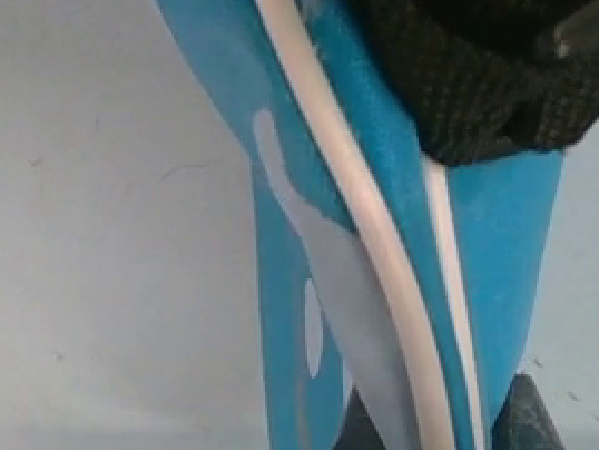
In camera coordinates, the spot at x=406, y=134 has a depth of 8.3 centimetres.
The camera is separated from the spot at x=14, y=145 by 38.9 centimetres.
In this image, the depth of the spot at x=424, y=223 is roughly 8.4 centimetres.
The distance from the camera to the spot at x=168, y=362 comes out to 37.0 centimetres.
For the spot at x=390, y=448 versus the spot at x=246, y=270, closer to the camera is the spot at x=390, y=448.
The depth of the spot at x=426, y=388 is 8.5 centimetres.
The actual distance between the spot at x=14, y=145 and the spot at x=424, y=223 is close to 32.8 centimetres.
